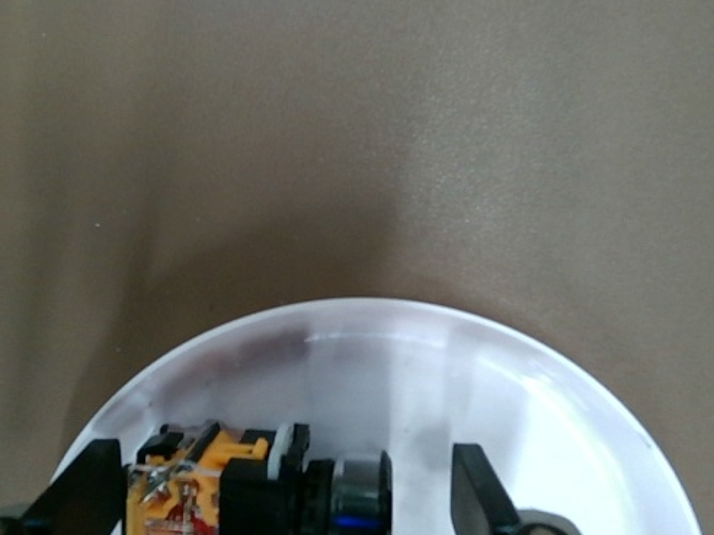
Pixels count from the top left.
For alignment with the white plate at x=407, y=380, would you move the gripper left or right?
right

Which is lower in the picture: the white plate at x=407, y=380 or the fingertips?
the fingertips

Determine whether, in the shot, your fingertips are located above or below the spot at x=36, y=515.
above

